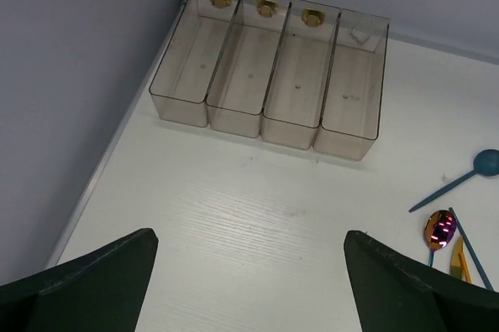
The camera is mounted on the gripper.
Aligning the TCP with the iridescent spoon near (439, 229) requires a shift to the right.
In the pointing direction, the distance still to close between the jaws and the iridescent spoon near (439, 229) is 0.158 metres.
